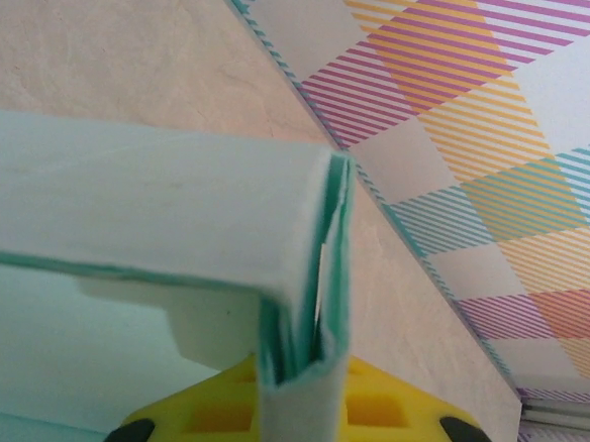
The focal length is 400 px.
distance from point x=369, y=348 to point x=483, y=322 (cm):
23.9
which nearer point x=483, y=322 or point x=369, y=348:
point x=369, y=348
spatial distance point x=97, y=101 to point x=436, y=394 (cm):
44.3
